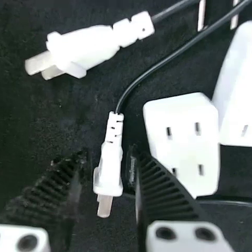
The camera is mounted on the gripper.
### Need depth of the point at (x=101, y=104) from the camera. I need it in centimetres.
about 12 cm

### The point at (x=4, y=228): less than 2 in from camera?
no

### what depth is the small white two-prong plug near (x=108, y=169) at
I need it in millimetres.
about 115 mm

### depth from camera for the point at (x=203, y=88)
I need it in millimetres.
about 115 mm

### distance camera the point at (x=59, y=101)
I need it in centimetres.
about 12 cm

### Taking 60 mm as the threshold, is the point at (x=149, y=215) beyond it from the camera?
yes

